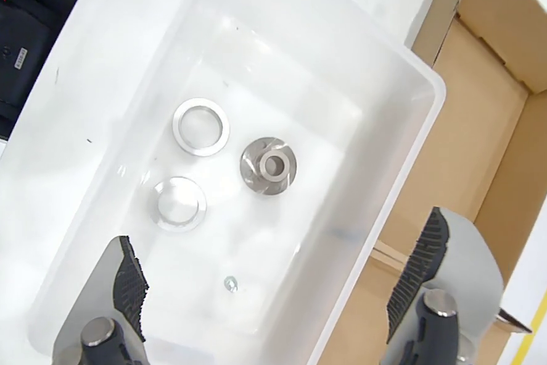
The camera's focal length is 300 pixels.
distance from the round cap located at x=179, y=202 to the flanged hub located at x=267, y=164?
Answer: 0.089 m
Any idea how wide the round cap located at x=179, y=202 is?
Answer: 0.044 m
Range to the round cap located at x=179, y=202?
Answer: 0.274 m
